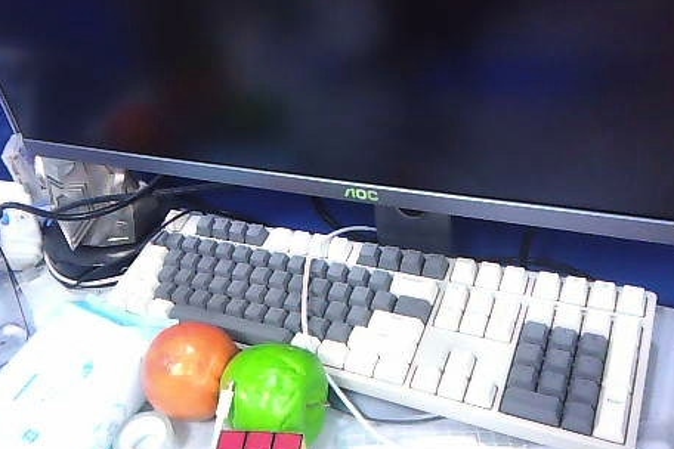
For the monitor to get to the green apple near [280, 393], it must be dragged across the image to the left.
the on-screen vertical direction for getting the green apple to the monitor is up
